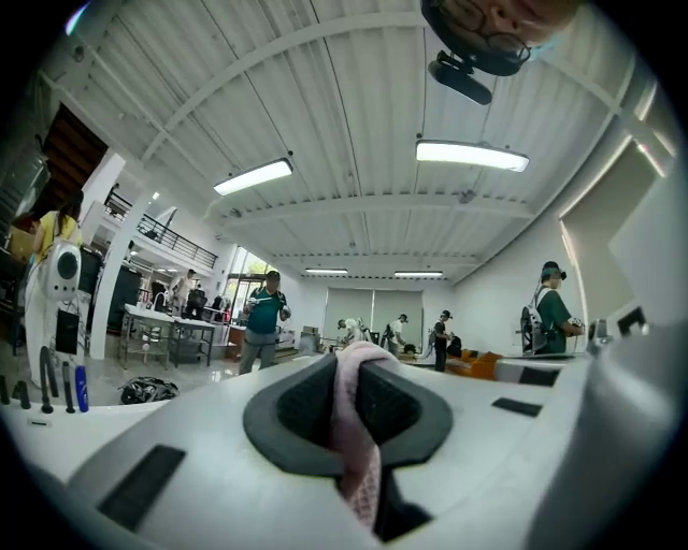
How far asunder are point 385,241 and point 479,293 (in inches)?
115.82

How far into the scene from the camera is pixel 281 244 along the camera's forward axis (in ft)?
13.046

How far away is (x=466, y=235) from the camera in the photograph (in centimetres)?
269.5

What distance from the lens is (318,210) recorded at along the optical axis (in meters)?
2.299

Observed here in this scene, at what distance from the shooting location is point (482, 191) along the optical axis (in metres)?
1.679

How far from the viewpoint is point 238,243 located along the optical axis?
345.4 centimetres

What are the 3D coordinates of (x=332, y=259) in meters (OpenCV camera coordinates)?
(-0.265, -0.406, 4.347)

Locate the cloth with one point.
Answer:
[356, 430]

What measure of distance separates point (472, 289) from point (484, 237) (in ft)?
6.158

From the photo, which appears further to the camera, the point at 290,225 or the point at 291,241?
the point at 291,241

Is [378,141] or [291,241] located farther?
[291,241]

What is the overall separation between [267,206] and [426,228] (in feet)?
9.385

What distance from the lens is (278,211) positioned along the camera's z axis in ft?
8.188

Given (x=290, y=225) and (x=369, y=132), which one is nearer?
(x=369, y=132)

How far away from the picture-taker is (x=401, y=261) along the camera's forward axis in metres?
3.852

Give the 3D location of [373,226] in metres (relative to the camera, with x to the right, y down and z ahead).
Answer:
(0.569, -0.891, 2.889)

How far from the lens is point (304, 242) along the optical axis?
377.3 cm

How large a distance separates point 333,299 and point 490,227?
492.4 centimetres
